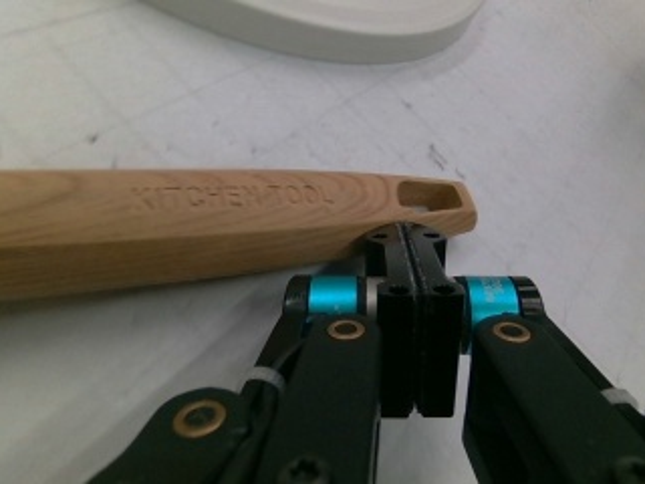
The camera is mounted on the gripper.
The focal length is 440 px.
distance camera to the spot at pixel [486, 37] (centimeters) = 19
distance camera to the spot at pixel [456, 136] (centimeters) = 15
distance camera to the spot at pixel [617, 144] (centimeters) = 19
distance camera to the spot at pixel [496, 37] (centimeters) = 19
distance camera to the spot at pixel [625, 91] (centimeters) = 22
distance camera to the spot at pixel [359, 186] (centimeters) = 9
